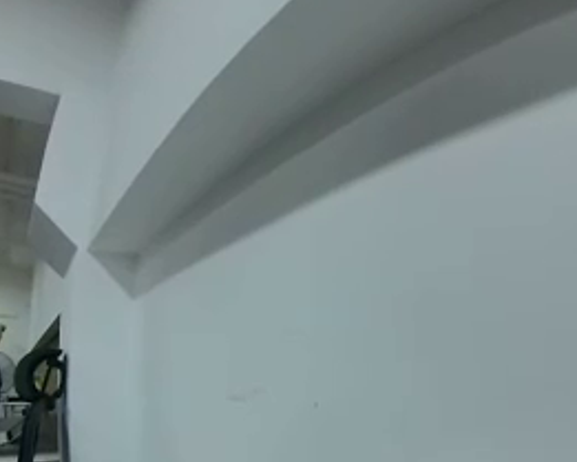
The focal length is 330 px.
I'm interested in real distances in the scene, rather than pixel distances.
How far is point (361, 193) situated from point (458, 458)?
32.5 centimetres

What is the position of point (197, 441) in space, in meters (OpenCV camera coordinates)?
(-0.184, 0.419, 0.566)

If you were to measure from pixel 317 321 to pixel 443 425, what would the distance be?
206 millimetres

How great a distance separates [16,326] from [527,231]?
6514mm

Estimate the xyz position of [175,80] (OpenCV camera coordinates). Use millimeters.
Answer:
(-195, -276, 582)

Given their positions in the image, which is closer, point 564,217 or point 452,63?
point 564,217

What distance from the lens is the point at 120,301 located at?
0.962 metres

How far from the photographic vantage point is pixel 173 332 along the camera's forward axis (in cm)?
73.1

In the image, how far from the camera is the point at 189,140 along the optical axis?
0.575m

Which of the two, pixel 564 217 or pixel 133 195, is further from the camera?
pixel 133 195

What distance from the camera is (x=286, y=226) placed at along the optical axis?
52.6 cm

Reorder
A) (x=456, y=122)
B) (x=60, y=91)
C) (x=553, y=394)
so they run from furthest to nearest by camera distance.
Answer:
(x=60, y=91) → (x=456, y=122) → (x=553, y=394)

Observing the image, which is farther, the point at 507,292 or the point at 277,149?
the point at 277,149

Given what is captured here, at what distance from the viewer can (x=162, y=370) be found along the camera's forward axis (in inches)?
29.13

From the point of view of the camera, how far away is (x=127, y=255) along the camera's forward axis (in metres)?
1.028

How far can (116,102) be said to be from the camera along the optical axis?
1033mm

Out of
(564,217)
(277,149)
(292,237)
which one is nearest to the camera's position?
(564,217)

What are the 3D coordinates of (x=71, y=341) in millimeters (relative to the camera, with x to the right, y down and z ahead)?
(-635, 296, 816)

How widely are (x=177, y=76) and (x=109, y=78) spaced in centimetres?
96.1

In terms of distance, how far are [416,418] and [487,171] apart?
0.869ft

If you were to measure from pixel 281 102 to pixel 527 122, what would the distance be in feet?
1.093

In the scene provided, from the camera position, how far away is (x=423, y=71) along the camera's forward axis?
0.411 meters

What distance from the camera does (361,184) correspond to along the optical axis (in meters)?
0.440
